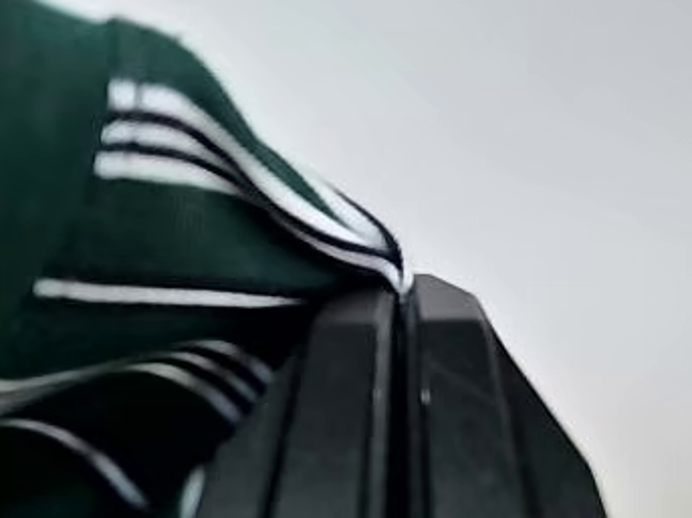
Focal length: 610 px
Find the distance between pixel (91, 254) and the camera. Reply in plain English.
I'd say 8.4 centimetres.
What's the distance from my viewpoint to pixel (259, 250)? Reply in plain English.
I'd say 8.4 centimetres.
Measure the straight-line distance from pixel (91, 254) to pixel (184, 248). Reply in plain English.
Best guess: 1.3 centimetres.
Work out how far pixel (220, 359) is from the camera's viewpoint. Reply in plain English.
I'd say 8.9 centimetres.
Measure pixel (253, 248) to pixel (188, 188), straight line. Reply in plain English.
approx 1.2 centimetres
More than 3.3 centimetres between the camera and pixel (188, 188)?
yes
